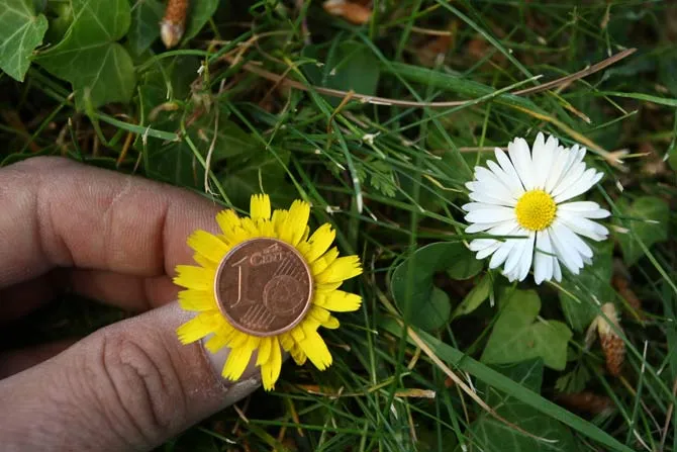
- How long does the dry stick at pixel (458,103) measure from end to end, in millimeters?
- 73 mm, roughly.
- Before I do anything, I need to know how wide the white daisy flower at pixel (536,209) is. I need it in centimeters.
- 2.5 cm, roughly.
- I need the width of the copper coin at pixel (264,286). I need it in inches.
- Approximately 0.6 in.
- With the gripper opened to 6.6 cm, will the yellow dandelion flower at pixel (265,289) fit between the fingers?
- yes
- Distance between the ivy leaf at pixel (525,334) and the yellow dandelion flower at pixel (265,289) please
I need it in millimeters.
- Straight line: 56 mm.
